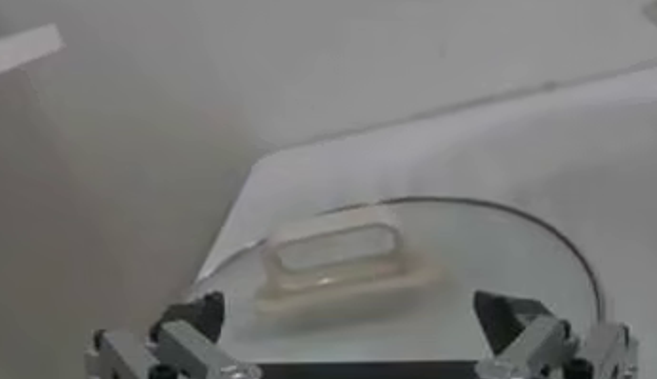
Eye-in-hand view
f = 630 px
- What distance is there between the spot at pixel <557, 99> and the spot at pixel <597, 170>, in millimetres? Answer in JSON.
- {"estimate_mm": 164}
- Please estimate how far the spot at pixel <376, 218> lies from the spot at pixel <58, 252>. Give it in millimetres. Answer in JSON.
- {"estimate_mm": 568}
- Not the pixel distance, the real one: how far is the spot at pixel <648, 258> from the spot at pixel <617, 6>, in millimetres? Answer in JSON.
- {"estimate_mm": 344}
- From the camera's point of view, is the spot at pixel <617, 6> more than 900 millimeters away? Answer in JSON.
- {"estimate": false}
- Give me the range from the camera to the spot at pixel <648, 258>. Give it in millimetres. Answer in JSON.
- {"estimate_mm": 372}
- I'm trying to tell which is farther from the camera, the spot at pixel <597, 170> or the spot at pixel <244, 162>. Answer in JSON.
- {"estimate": "spot at pixel <244, 162>"}
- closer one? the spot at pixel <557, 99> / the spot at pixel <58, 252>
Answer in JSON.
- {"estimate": "spot at pixel <557, 99>"}
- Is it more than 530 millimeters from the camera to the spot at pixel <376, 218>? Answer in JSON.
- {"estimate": false}
